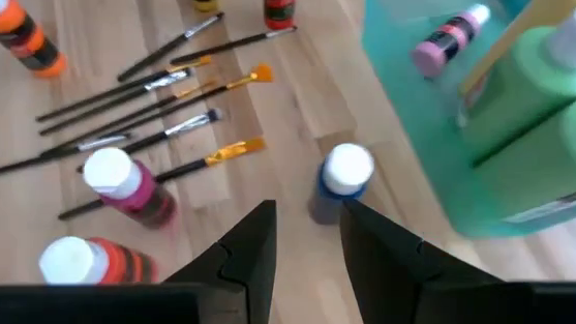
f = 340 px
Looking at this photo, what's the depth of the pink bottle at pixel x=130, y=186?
about 20.1 centimetres
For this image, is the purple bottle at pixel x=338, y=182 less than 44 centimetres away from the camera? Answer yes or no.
yes
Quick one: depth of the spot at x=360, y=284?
about 8.7 centimetres
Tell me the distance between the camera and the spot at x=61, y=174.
about 29.1 centimetres
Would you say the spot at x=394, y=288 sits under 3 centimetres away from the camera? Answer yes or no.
no
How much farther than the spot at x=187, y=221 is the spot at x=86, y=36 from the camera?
about 6.9 centimetres
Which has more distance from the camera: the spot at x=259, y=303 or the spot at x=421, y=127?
the spot at x=421, y=127
